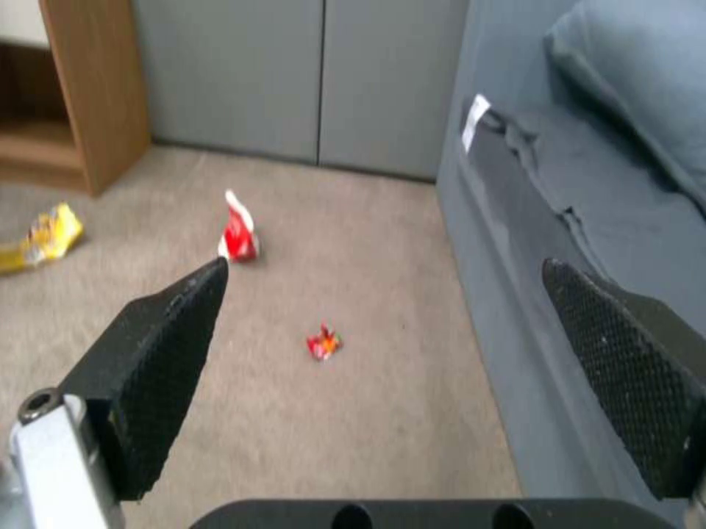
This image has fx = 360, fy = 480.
Question: Check: the small red wrapper @ (323, 342) nearer than 1.1 m to camera? True or false?
Answer: True

Question: What is the distance between the camera and pixel (307, 119)? I need it in m.
Answer: About 1.124 m

Question: Work out how far pixel (307, 119) is from the small red wrapper @ (323, 342). I need it in m.
Answer: About 0.643 m

Question: Of pixel (18, 99) and pixel (130, 247), which has the smaller depth?
Answer: Pixel (130, 247)

Question: Tell me which of pixel (552, 332) and pixel (43, 331) sits nearer to the lens.
Answer: Pixel (552, 332)

